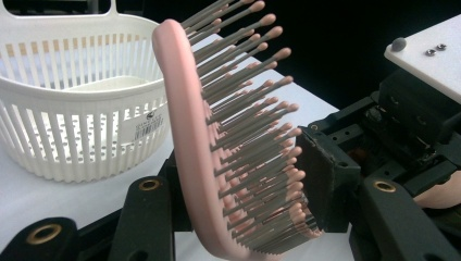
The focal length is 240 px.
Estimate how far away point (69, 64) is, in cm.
22.4
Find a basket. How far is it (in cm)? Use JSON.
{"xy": [85, 122], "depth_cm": 15.5}
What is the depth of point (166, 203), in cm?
6.3
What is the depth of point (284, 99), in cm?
44.2
